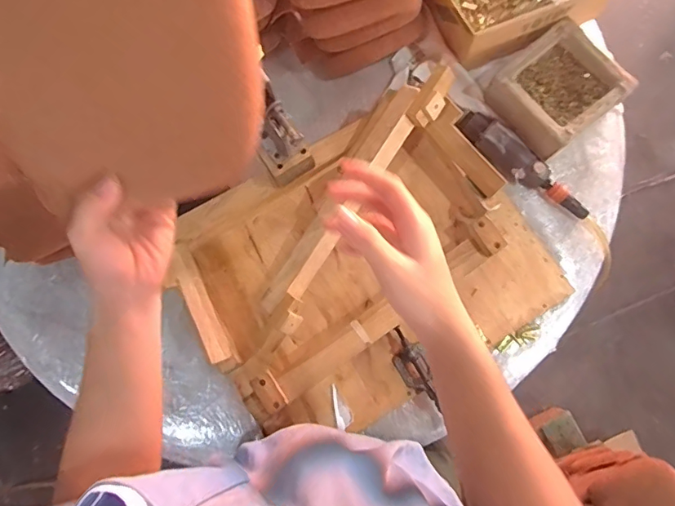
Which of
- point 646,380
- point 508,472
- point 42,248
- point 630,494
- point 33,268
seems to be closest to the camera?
point 508,472

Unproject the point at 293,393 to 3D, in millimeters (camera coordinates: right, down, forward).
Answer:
(-64, 205, 690)

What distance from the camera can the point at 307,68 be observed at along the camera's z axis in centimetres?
83.0

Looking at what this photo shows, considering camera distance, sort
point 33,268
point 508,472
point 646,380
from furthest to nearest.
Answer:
point 646,380
point 33,268
point 508,472

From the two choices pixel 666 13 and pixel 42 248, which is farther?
pixel 666 13

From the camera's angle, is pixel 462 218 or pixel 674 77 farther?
pixel 674 77

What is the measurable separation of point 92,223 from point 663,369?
1.72 m

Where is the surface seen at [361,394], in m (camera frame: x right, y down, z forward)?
(0.038, 0.218, 0.730)

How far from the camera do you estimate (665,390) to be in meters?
1.51

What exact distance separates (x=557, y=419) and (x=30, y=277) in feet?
4.36

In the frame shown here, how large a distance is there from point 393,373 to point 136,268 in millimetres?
439

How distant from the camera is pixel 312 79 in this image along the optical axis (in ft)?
2.77

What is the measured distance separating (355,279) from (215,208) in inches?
9.81

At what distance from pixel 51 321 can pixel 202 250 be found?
0.27 m

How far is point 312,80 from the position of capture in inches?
33.23

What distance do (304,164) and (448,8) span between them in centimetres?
36.2

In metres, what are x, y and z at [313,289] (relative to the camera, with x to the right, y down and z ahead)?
(-0.038, 0.058, 0.761)

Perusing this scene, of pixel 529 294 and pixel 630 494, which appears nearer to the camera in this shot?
pixel 529 294

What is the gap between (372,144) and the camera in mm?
719

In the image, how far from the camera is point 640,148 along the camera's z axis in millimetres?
1708

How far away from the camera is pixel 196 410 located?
2.443 ft

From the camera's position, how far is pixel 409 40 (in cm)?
82.3

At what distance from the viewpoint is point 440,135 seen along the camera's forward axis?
0.74m
